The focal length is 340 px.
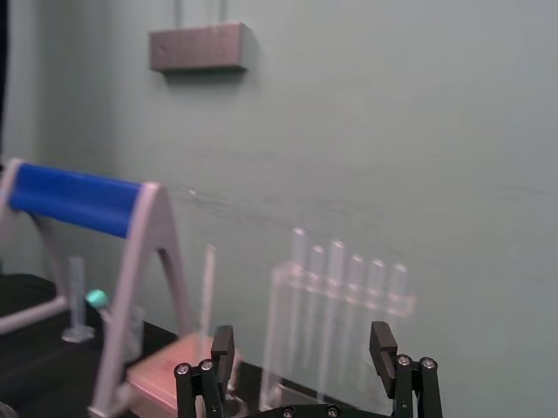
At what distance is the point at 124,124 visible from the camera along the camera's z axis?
3.102 feet

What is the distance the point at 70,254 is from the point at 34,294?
1.570 feet

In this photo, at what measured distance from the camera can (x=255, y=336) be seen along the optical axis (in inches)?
32.94

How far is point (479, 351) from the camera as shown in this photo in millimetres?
612

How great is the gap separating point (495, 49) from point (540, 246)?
32.7 cm

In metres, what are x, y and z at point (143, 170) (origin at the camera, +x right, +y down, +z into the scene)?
(-0.380, -0.122, 0.937)

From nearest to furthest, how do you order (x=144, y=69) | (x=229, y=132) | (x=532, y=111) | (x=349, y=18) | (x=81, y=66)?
(x=532, y=111) → (x=349, y=18) → (x=229, y=132) → (x=144, y=69) → (x=81, y=66)

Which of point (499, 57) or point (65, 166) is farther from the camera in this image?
point (65, 166)

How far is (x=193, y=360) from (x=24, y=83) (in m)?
1.18

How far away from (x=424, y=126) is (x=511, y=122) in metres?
0.13

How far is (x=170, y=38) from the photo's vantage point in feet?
2.58

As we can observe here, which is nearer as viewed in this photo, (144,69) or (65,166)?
(144,69)

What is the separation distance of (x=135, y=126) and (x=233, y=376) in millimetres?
730

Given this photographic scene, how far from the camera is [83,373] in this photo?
475 mm

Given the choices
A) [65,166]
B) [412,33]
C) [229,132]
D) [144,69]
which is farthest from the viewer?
[65,166]

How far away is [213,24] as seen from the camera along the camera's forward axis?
0.73 m

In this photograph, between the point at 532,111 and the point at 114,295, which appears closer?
the point at 532,111

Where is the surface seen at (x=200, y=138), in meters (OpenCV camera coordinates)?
(-0.198, -0.185, 0.836)

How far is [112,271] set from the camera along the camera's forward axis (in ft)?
3.39

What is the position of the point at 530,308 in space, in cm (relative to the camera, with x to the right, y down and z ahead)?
(41.5, 15.8, 56.9)

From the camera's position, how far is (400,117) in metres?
0.62

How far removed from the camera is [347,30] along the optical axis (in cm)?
64.6

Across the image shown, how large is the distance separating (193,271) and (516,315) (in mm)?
711
